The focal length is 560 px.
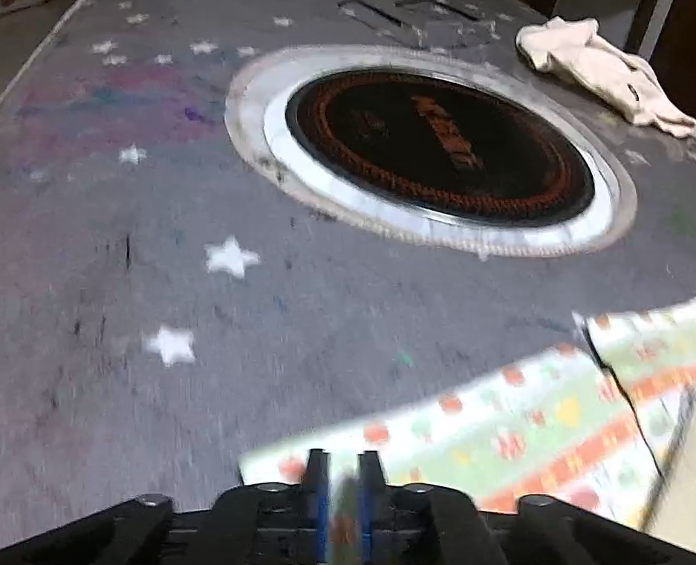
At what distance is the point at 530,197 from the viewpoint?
352mm

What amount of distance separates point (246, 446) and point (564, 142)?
1.225 ft

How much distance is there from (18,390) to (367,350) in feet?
0.474

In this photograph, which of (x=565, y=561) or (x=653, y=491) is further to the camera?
(x=653, y=491)

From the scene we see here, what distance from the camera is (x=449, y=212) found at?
320mm

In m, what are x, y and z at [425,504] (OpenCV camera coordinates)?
(0.015, 0.043, 0.101)

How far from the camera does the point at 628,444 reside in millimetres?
204

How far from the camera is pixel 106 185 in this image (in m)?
0.287

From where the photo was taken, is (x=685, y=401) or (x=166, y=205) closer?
(x=685, y=401)

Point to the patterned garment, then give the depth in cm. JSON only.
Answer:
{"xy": [526, 439], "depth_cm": 19.9}

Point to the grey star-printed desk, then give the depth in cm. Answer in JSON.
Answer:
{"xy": [43, 290], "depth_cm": 22.5}

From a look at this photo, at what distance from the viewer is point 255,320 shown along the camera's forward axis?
0.231 m

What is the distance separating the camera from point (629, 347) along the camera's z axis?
0.248 m

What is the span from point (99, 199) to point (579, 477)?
26.9 centimetres

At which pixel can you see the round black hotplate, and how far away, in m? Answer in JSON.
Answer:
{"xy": [440, 153], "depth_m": 0.374}

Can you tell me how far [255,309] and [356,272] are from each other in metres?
0.054

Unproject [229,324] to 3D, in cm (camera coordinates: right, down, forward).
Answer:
(-5.0, 1.7, 22.8)

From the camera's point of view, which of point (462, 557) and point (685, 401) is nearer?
point (462, 557)

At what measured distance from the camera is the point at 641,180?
0.404 m

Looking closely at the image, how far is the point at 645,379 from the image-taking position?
0.766 ft
